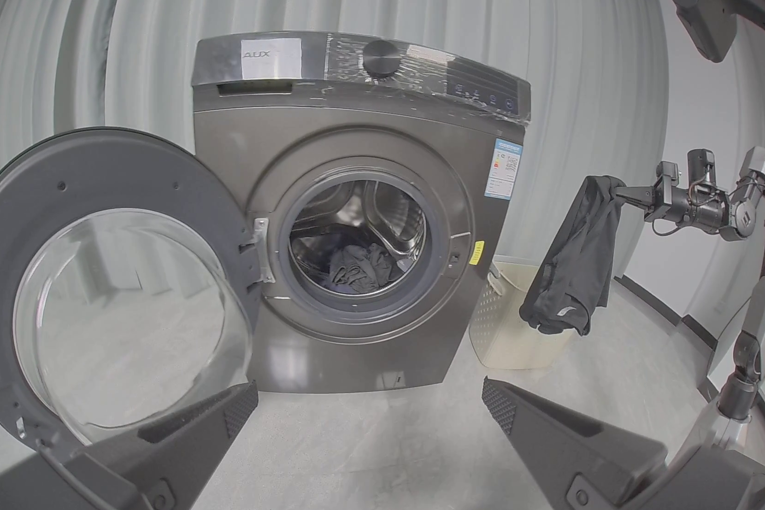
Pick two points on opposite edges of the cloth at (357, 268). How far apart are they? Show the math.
True size ~ 16.8 cm
Endpoints: (329, 268), (391, 268)
Size in the image = 391 - 329 = 62 px
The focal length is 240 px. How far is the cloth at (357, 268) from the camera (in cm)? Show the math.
Distance from the camera = focal length * true size / size in the image = 240 * 16.8 / 62 = 65.0 cm
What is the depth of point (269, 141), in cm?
33.4
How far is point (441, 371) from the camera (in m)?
0.68
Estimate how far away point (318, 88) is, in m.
0.30
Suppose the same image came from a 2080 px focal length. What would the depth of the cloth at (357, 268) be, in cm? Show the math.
Distance from the camera = focal length * true size / size in the image = 2080 * 16.8 / 62 = 563.6 cm
